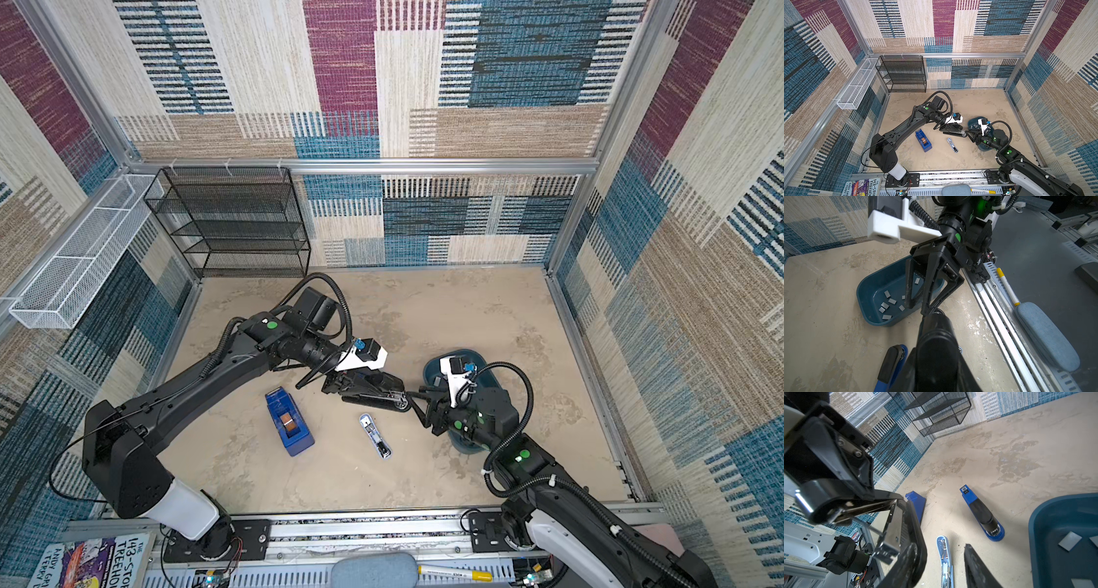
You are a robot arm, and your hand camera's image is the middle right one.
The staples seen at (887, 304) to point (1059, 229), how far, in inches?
The distance is about 32.2 in.
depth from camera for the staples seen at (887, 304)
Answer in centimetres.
The staples seen at (887, 304) sits about 36.0 cm away.
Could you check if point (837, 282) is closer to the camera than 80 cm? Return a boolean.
true
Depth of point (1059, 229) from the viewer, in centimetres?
Around 51.7 cm.
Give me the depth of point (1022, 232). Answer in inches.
Approximately 20.4 in.
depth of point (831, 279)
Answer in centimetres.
Estimated at 42.5 cm.
